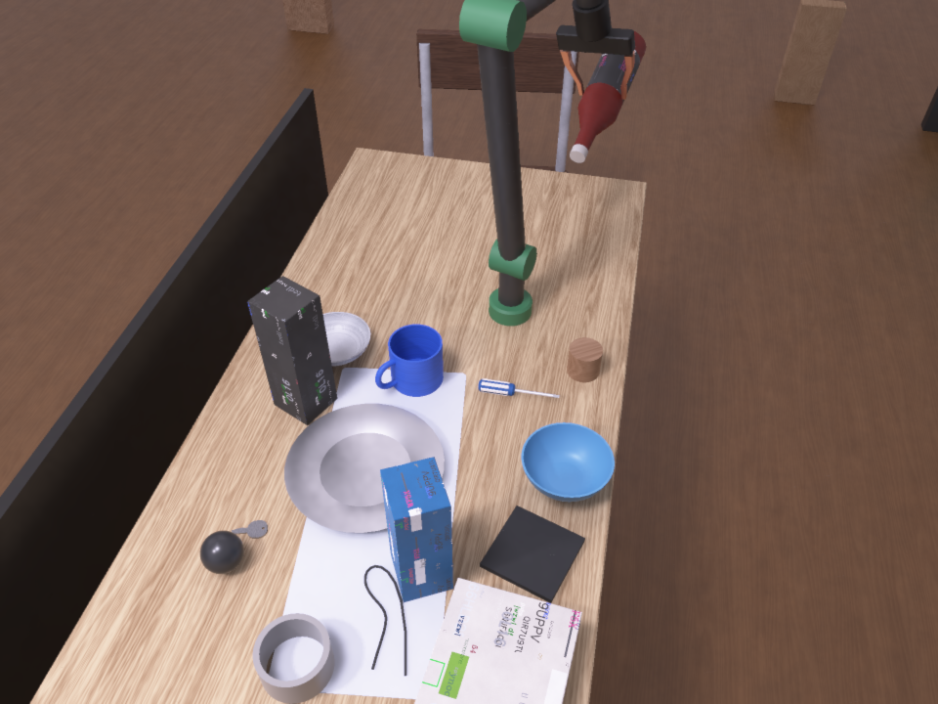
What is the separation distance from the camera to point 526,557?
109.5 centimetres

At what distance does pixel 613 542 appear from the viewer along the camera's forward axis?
1.997m

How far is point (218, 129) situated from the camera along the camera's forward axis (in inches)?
132.62

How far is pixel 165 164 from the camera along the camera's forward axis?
3181mm

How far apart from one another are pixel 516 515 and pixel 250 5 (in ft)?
12.857

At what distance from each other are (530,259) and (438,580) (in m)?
0.558

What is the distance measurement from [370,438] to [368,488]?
9.2 cm

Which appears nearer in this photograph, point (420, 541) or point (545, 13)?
point (420, 541)

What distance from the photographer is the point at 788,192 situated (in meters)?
3.058

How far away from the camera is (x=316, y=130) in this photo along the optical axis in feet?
5.988

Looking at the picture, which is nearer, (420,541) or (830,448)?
(420,541)

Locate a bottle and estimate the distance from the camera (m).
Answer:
[603, 98], 1.484 m

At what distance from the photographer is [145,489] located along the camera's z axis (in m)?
1.330

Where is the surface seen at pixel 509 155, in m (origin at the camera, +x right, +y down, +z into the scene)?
(0.057, -0.277, 1.143)

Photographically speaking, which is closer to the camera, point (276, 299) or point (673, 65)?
point (276, 299)

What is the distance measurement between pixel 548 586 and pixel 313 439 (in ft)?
1.374

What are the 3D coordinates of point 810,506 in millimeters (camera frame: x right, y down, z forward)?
(875, 395, 2072)

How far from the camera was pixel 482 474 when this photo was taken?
120.2 centimetres
